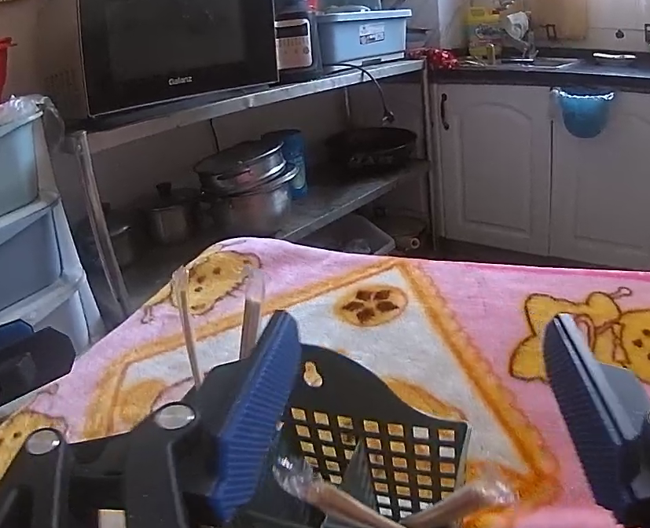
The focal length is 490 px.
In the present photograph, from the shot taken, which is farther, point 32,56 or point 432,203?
point 432,203

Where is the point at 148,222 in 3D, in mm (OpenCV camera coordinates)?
(-461, -94, 1189)

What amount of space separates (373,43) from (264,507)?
54.59 inches

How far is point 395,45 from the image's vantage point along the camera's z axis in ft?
4.75

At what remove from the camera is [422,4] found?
167.1 cm

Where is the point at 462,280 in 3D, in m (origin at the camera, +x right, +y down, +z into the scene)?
(0.176, 0.022, 0.607)

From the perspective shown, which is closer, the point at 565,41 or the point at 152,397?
the point at 152,397

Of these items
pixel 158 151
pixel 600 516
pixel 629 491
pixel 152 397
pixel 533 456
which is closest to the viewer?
pixel 629 491

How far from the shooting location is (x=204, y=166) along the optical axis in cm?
112.9

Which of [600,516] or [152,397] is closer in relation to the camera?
[600,516]

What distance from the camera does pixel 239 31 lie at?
2.799 ft

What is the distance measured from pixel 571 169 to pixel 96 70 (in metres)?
1.33

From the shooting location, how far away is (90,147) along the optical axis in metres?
0.77

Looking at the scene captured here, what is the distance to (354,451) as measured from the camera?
0.26 metres

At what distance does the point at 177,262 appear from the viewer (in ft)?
3.64

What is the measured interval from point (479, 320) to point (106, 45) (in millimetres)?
767

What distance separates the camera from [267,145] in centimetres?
119.2

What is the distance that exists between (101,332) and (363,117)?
1264 millimetres

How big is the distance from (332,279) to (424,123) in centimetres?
109.9

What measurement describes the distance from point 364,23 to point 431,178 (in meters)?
0.61

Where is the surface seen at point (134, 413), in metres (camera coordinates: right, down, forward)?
(-0.204, 0.158, 0.461)

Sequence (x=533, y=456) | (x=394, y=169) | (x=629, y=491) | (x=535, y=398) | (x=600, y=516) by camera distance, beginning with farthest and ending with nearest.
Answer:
(x=394, y=169) > (x=535, y=398) > (x=533, y=456) > (x=600, y=516) > (x=629, y=491)

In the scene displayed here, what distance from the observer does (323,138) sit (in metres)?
1.74
